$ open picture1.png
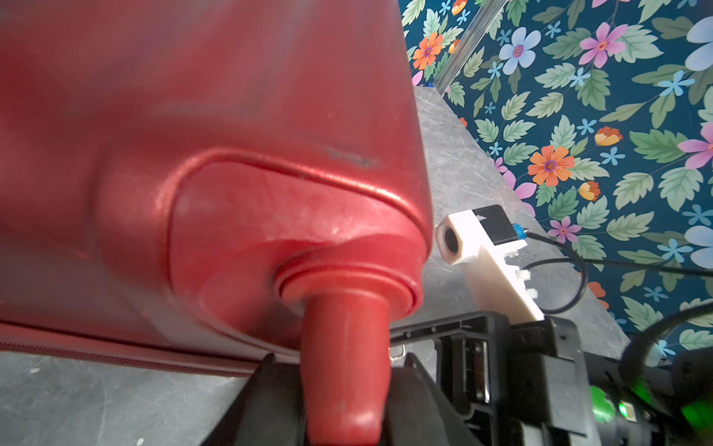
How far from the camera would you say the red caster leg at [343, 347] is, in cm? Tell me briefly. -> Estimated at 5.9 centimetres.
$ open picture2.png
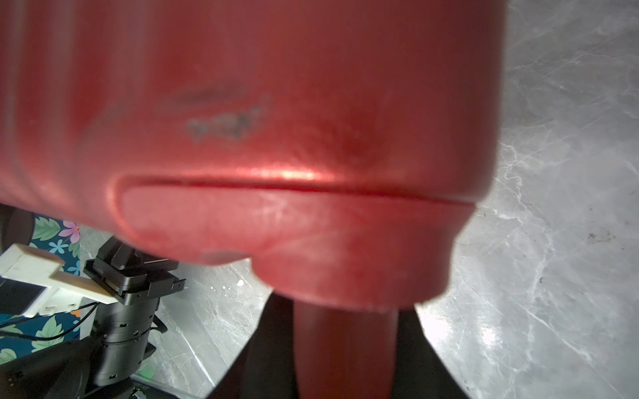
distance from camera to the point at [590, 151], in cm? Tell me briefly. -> Looks like 21.1 centimetres.
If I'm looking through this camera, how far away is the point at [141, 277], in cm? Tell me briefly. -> 25.3 centimetres or so.
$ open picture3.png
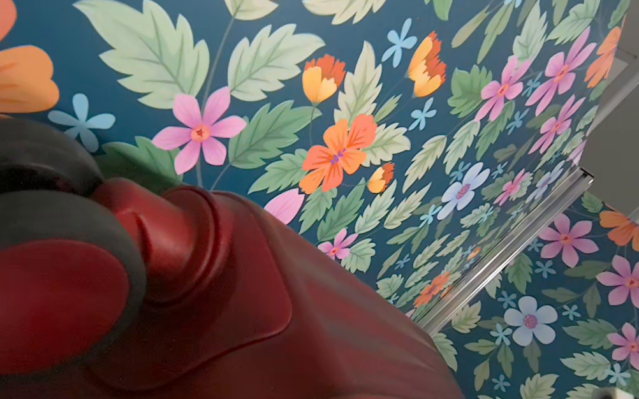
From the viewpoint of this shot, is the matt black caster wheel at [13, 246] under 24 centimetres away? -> yes
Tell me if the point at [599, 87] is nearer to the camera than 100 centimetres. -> yes
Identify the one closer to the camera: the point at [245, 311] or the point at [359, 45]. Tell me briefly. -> The point at [245, 311] is closest.
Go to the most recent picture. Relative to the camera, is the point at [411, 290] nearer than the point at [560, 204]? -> yes
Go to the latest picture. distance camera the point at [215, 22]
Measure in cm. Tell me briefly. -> Roughly 25.6 centimetres from the viewpoint.
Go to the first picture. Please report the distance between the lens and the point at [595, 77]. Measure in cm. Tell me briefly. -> That's 48.6 centimetres.
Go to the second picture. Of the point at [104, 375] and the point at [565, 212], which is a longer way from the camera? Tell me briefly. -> Looks like the point at [104, 375].
